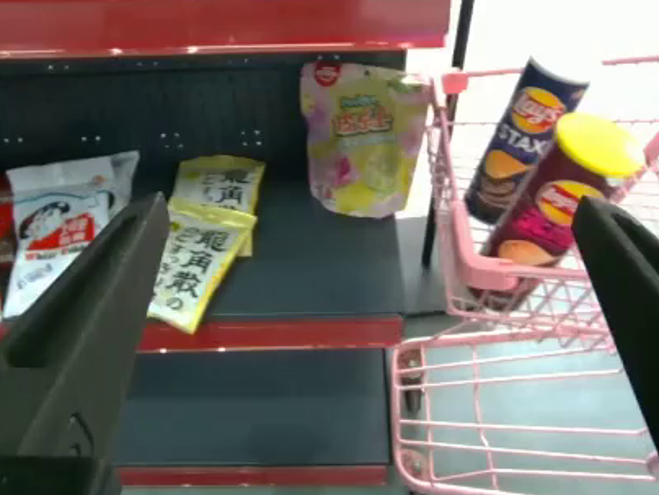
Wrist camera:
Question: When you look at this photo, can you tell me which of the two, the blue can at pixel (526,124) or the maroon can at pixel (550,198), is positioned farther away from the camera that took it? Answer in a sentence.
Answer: Of the blue can at pixel (526,124) and the maroon can at pixel (550,198), the more remote from the camera is the blue can.

